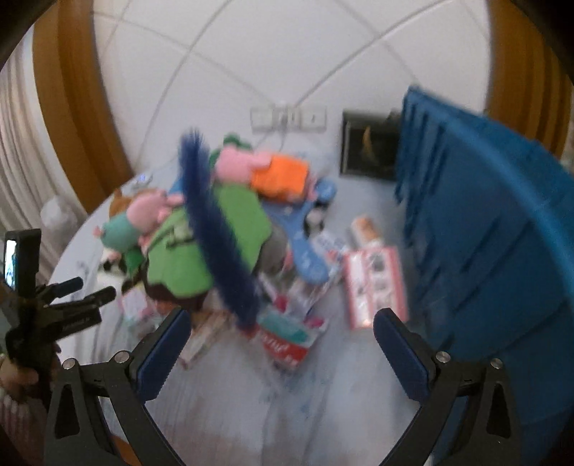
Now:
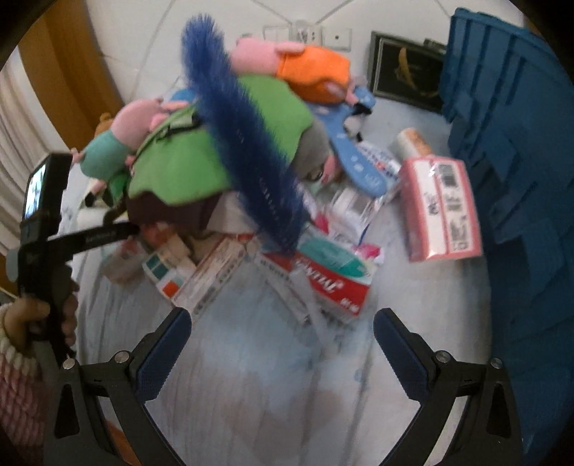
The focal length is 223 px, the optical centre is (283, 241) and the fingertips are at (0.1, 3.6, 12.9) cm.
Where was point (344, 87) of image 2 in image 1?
[302, 193]
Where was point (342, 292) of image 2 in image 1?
[287, 353]
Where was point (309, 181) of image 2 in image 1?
[273, 273]
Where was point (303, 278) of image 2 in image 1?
[260, 343]
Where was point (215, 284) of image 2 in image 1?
[206, 343]
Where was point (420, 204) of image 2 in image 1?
[351, 288]
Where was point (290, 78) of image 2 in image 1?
[260, 188]
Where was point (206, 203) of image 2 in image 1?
[200, 296]
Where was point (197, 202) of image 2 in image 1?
[194, 296]
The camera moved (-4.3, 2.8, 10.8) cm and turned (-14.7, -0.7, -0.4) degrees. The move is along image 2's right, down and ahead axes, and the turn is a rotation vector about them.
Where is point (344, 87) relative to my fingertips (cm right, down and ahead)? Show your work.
In image 1: (302, 193)
Lens distortion: too large to triangulate
Depth ≈ 22.1 cm
Right of the camera ≈ 7.6 cm
Down from the camera ≈ -19.3 cm
From the fingertips = (right, down, depth) - fingertips = (7.6, -19.3, 22.1) - (0.1, 3.6, 12.9) = (7.5, -22.9, 9.2) cm
If I closed now, would that point be between the fingertips? no
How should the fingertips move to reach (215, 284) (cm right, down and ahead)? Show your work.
In image 1: (206, 343)
Lens distortion: too large to triangulate
Depth ≈ 22.6 cm
Right of the camera ≈ -7.3 cm
Down from the camera ≈ 4.5 cm
From the fingertips = (right, down, depth) - fingertips = (-7.3, 4.5, 22.6) - (0.1, 3.6, 12.9) = (-7.4, 0.9, 9.7) cm
If I closed now, would that point be between the fingertips? no
